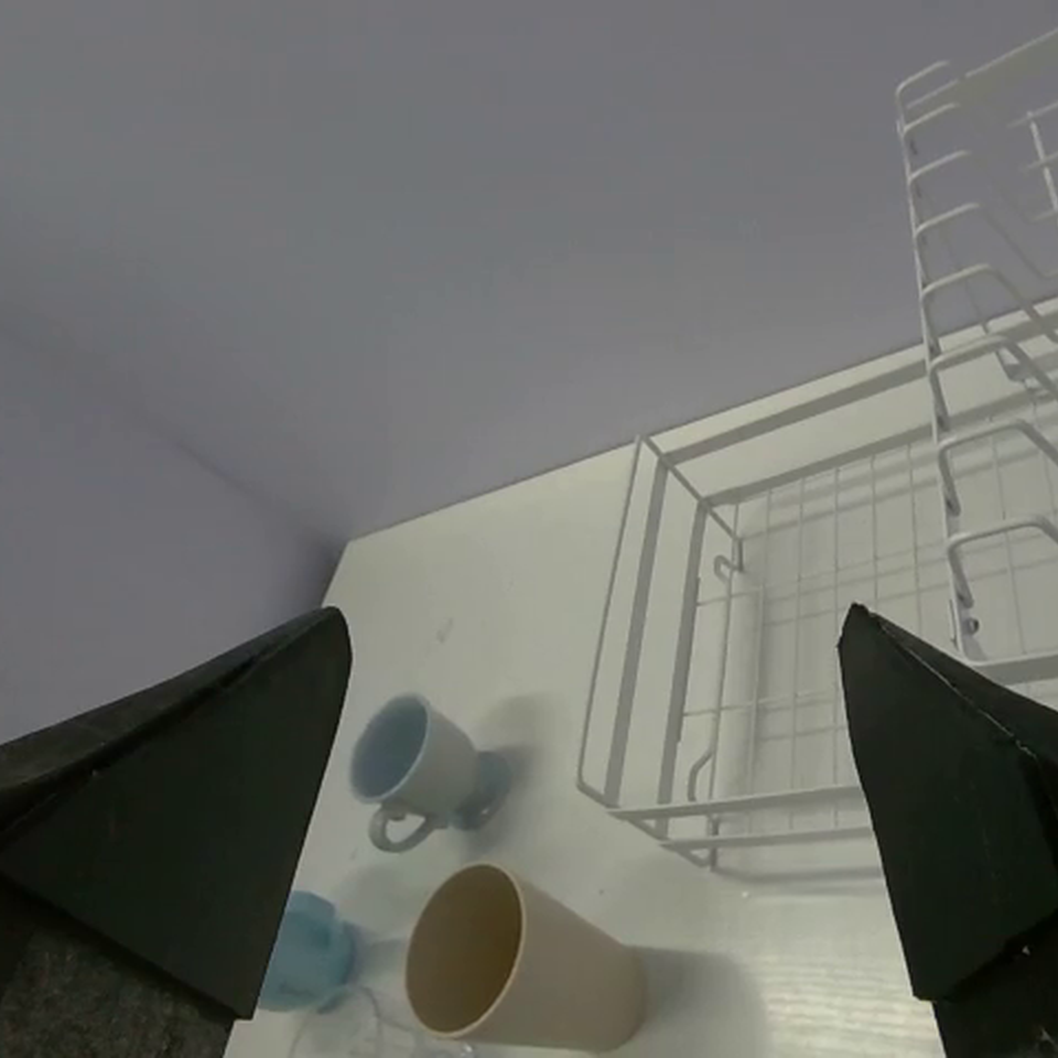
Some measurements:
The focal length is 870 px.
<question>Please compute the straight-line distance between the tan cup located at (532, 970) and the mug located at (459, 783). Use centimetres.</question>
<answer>23.1 centimetres</answer>
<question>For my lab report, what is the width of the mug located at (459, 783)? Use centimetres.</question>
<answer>11.1 centimetres</answer>
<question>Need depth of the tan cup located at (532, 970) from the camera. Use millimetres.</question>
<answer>429 millimetres</answer>
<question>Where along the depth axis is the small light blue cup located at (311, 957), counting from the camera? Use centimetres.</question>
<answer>63.9 centimetres</answer>
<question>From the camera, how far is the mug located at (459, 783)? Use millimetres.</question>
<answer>646 millimetres</answer>
